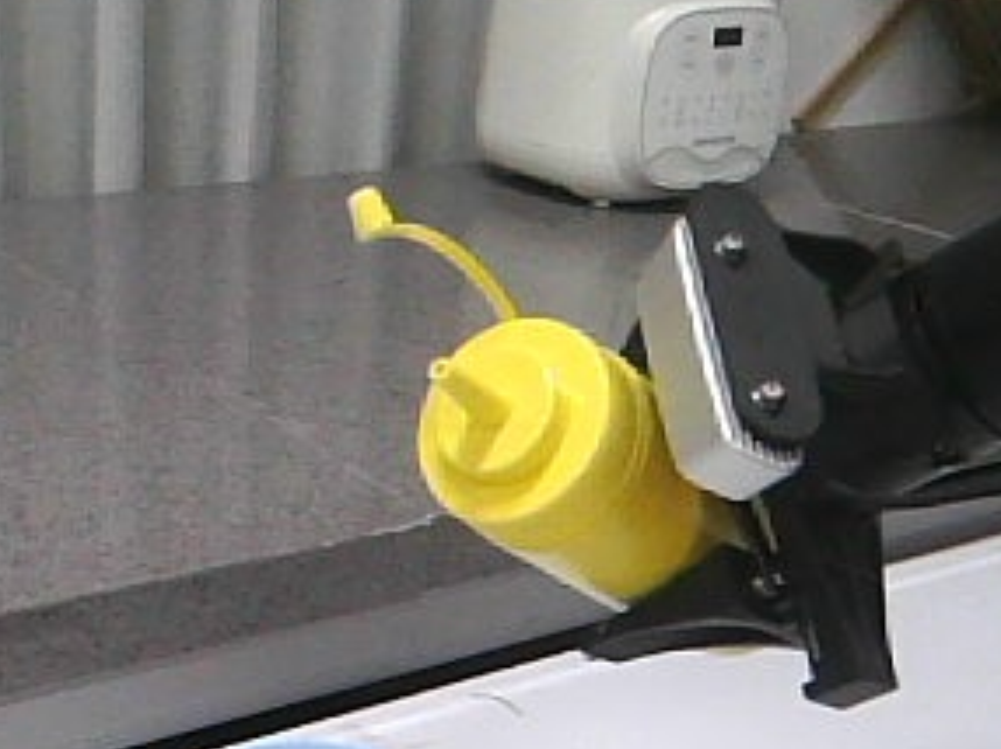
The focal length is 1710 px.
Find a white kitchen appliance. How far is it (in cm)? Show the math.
Pixel: (635, 43)
Edge pixels: (491, 12), (778, 21)
Span in pixels = sqrt((778 - 491)^2 + (21 - 12)^2) = 287 px
Real span ≈ 21.8 cm
Depth = focal length * real span / span in pixels = 1710 * 21.8 / 287 = 129.9 cm
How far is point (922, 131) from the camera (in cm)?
169.5
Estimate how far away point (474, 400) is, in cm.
47.0
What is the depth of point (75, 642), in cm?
70.1
